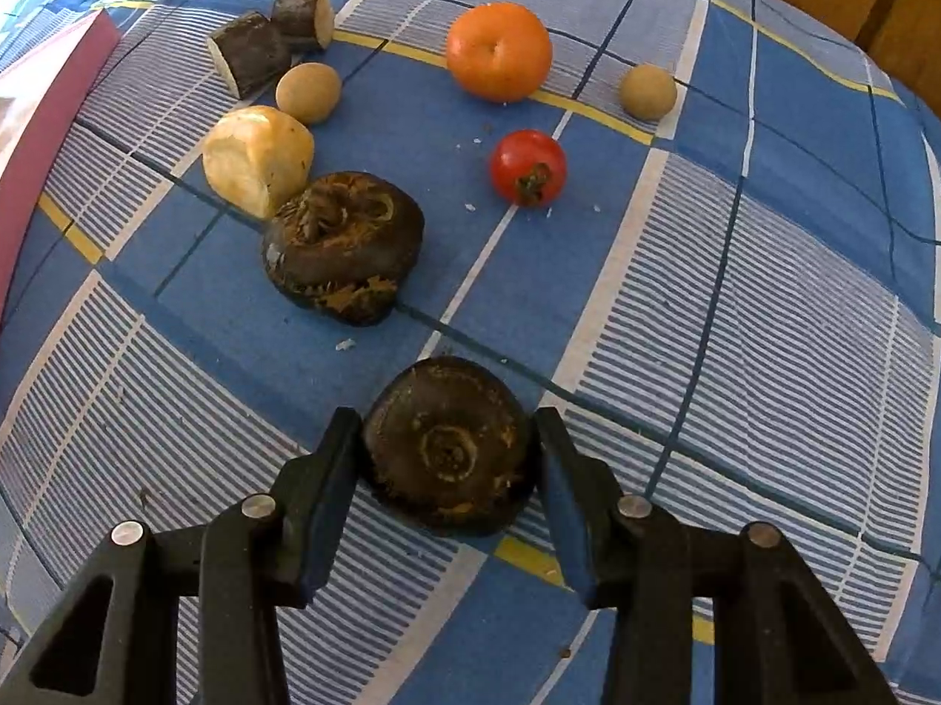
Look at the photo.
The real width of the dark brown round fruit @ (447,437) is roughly 4cm.
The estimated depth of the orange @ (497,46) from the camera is 15cm.
